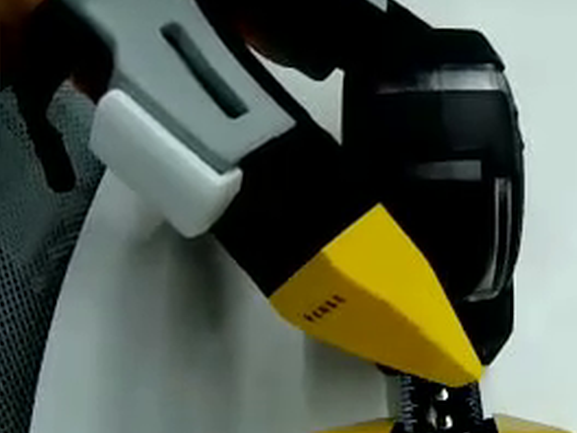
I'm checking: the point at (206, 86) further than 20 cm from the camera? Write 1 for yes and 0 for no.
0
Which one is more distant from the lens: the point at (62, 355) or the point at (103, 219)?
The point at (103, 219).
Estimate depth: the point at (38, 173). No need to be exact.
Roughly 23 cm.
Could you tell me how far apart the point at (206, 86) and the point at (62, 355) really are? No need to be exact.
Roughly 14 cm.
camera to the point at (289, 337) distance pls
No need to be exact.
Roughly 16 cm.
